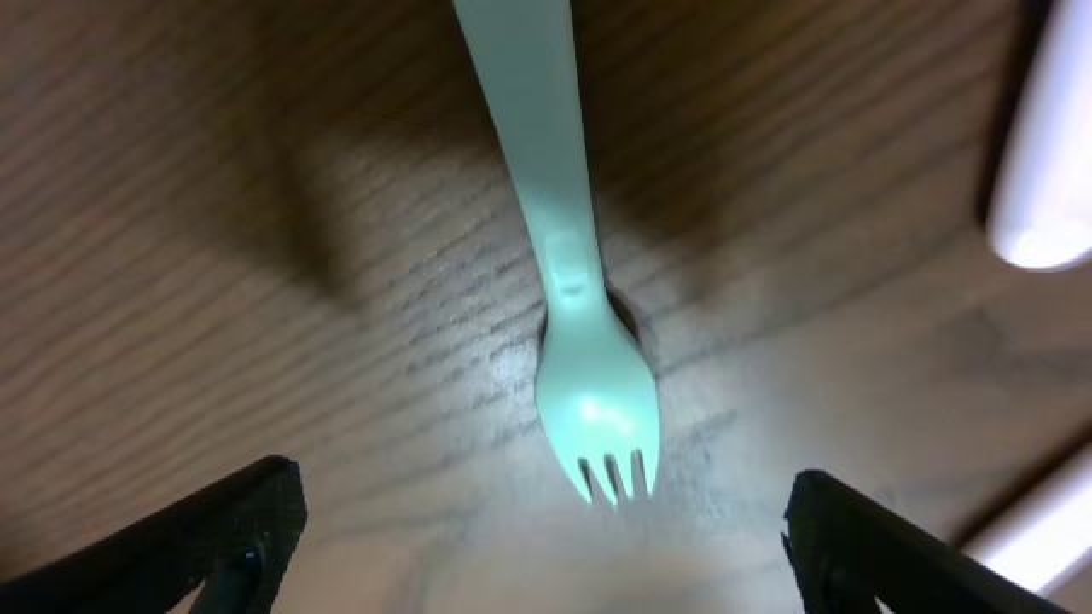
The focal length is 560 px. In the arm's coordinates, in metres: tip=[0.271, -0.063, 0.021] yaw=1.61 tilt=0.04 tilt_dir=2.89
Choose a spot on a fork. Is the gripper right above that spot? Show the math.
Fork: pixel (598, 403)
Going straight down, the gripper lands at: (539, 411)
Error right in the picture: about 0.012 m
Error up in the picture: about 0.003 m
Picture right, in the arm's axes = (cos(yaw), sin(yaw)) = (cos(1.61), sin(1.61)) = (-0.039, 0.999)
Picture up, in the arm's axes = (-sin(yaw), cos(yaw)) = (-0.999, -0.039)
Move = error right * picture right + error up * picture up = 0.012 * (-0.039, 0.999) + 0.003 * (-0.999, -0.039) = (-0.003, 0.012) m
Goal = tip + move = (0.271, -0.063) + (-0.003, 0.012) = (0.268, -0.051) m
Length of the move = sqrt((-0.003)^2 + 0.012^2) = 0.012 m
Lined up (within 0.02 m)? 0.012 < 0.02, so yes
